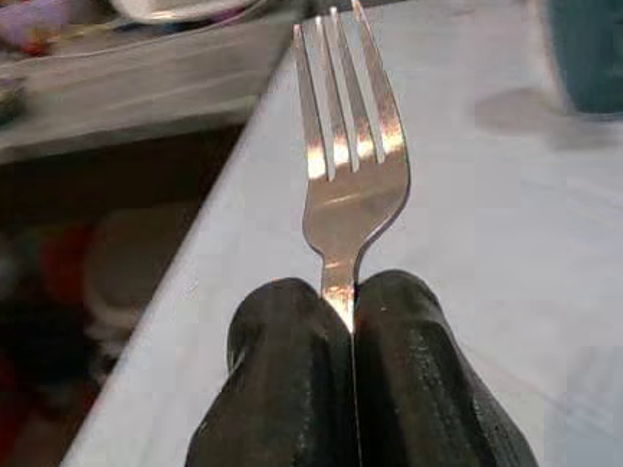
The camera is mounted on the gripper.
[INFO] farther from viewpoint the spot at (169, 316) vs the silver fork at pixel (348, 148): spot at (169, 316)
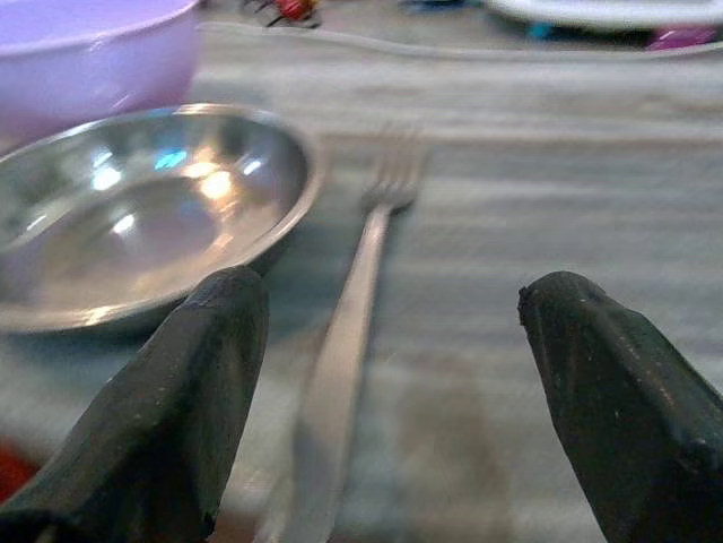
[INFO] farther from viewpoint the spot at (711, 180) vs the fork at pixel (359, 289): spot at (711, 180)
